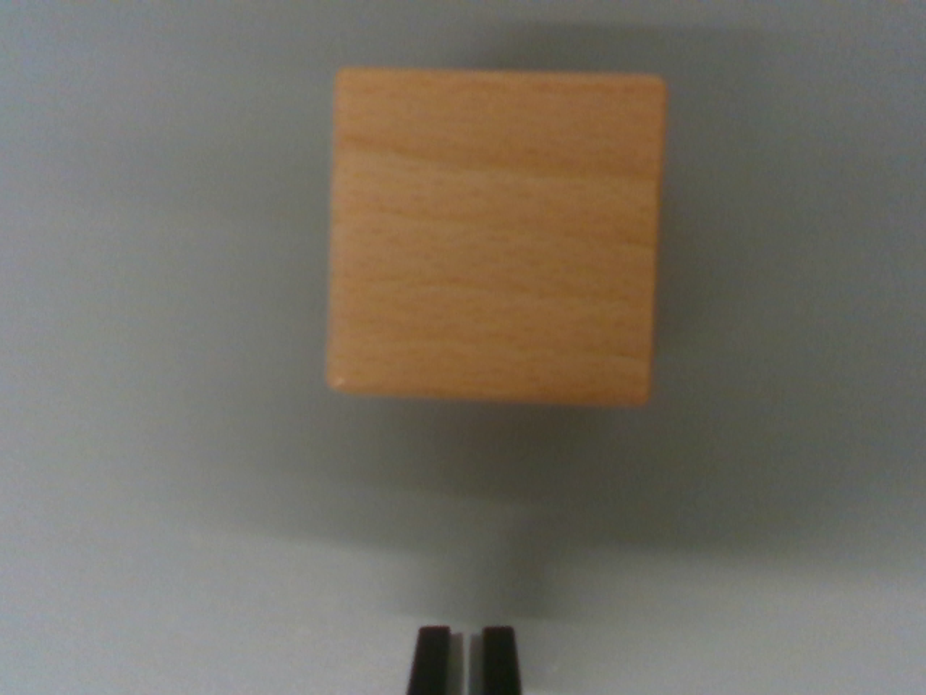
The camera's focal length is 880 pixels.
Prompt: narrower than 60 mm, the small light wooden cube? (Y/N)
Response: Y

